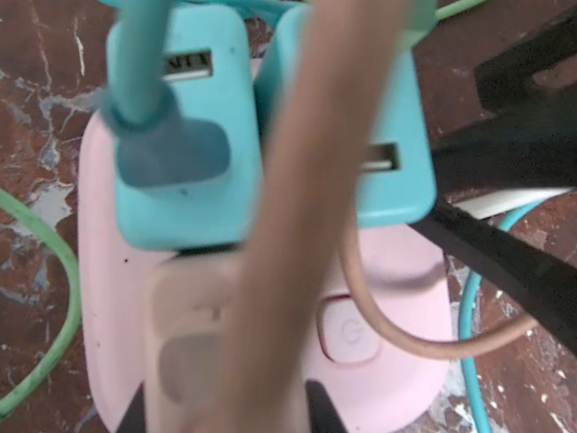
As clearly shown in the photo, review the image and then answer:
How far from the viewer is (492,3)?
17.5cm

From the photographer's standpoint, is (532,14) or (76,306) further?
(532,14)

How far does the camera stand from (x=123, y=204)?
2.87 inches

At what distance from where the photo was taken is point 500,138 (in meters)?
0.085

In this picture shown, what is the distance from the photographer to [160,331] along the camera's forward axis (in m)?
0.073

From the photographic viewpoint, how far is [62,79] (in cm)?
14.5

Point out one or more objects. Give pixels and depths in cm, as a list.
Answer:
- pink socket (409,378): 12.9 cm

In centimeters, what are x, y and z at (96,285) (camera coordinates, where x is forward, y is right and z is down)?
(11.6, -5.0, 1.6)

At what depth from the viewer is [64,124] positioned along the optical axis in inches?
5.67

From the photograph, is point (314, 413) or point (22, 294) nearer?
point (314, 413)

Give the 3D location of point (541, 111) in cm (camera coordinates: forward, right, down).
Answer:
(8.0, 4.2, -1.7)

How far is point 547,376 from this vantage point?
16.9 cm

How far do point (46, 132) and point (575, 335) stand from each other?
151mm

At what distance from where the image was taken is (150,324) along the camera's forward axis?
0.241 feet

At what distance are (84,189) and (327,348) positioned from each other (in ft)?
0.246

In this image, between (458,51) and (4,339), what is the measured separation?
0.181m

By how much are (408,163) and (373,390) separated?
67mm

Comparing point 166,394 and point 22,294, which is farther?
point 22,294
